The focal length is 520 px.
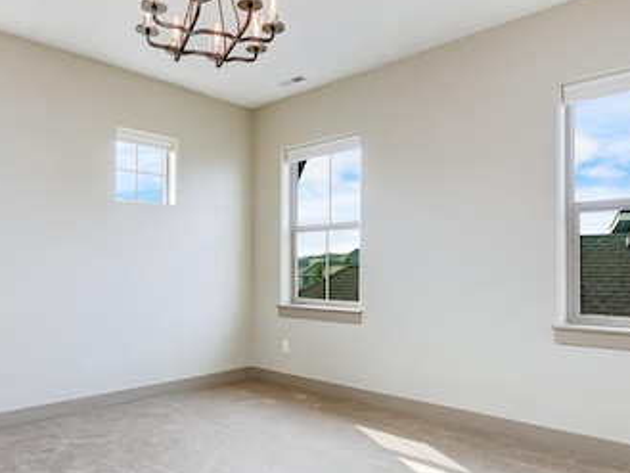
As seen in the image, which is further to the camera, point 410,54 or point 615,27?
point 410,54

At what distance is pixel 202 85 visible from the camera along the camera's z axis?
187 inches

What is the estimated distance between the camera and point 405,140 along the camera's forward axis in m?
4.31

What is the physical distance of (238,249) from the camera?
5301 mm

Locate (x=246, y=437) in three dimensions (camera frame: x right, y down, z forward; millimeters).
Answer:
(-483, 1383, 3446)

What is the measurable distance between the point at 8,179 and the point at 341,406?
3.15 meters

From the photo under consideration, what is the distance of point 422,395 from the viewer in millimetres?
4068

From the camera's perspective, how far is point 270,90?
16.3 ft

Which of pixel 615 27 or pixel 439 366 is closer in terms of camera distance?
pixel 615 27

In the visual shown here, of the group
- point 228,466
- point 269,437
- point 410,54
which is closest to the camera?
point 228,466

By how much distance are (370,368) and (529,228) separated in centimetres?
169

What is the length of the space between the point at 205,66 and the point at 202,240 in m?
1.59

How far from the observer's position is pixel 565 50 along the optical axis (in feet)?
11.7

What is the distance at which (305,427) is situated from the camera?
12.1 feet

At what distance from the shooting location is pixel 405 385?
13.7 feet

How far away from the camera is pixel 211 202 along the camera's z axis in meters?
5.04

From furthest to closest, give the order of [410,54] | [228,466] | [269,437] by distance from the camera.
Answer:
1. [410,54]
2. [269,437]
3. [228,466]

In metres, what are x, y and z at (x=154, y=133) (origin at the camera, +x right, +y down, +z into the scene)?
(-1.45, -0.92, 4.54)

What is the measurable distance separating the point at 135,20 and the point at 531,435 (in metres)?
3.85

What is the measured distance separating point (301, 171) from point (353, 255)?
3.56 feet

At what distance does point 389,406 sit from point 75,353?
101 inches

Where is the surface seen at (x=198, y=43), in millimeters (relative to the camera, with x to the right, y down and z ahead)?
(-885, -1433, 3844)
